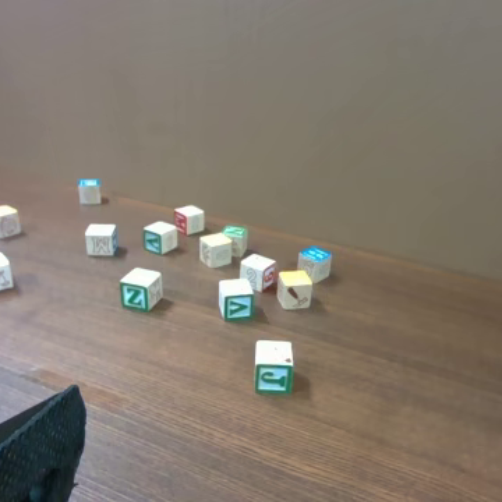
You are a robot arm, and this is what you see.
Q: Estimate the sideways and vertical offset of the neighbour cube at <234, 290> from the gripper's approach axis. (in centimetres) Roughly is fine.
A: The gripper should go 7 centimetres left and 15 centimetres down.
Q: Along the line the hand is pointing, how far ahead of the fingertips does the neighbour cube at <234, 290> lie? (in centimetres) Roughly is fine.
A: Around 32 centimetres to go.
